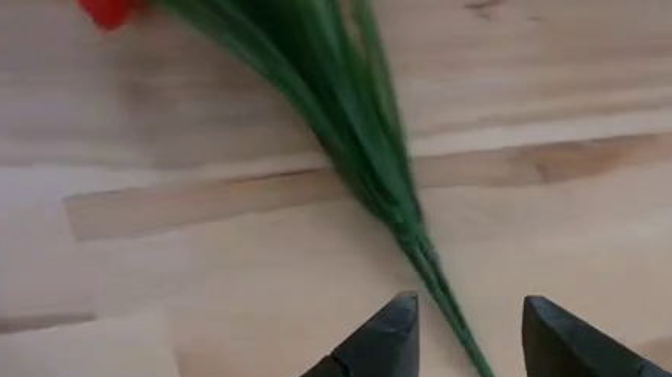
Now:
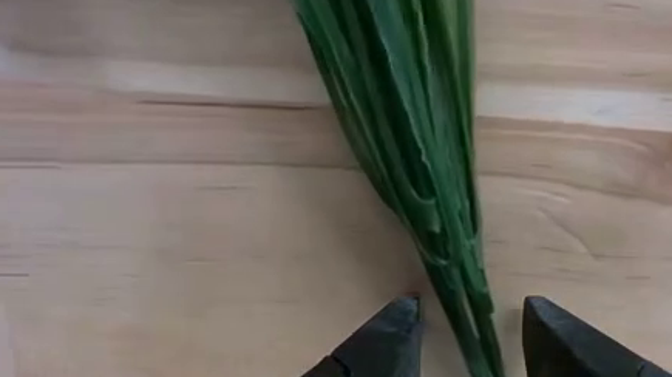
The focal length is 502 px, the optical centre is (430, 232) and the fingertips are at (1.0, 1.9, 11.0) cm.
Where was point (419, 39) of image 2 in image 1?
[376, 126]
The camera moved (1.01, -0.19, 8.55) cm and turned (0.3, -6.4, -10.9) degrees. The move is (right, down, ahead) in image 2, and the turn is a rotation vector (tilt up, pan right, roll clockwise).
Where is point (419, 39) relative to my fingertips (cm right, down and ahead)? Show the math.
Match in image 1: (376, 126)
Lens distortion: small
Corrected for the turn = (376, 126) rotated by (-0.3, 6.4, 10.9) degrees = (453, 126)
Parallax in y = 126 - 39 = 87 px
Pixels from centre = 126 - 232 = -106 px
Depth = (focal length * move down - pixels from centre * move ahead) / parallax = (502 * (-0.19) - (-106) * 8.55) / 87 = (-95.38 - (-906.3)) / 87 = 810.92 / 87 = 9.3 cm
Right of the camera = (x - centre x) * depth / focal length = (419 - 430) * 9.3 / 502 = -0.2 cm
Down from the camera = (y - centre y) * depth / focal length = (39 - 232) * 9.3 / 502 = -3.6 cm
From the fingertips = (right, down, depth) - fingertips = (-0.2, -3.6, 9.3) - (1.0, 1.9, 11.0) = (-1.2, -5.5, -1.7) cm
If I closed now, would that point be between the fingertips? no
